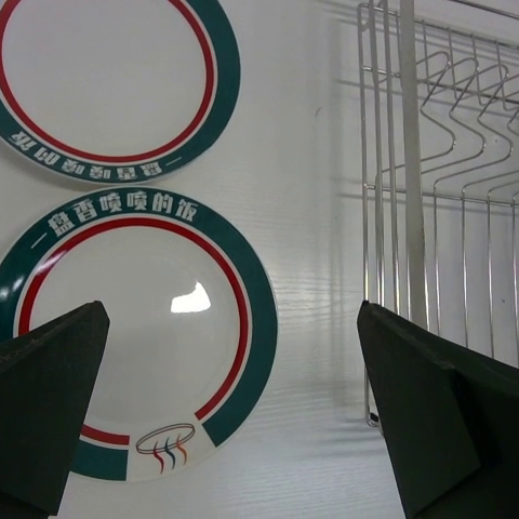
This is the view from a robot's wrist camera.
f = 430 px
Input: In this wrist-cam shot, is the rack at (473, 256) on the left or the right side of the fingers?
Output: right
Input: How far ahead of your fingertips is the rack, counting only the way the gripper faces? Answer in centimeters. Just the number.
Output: 17.8
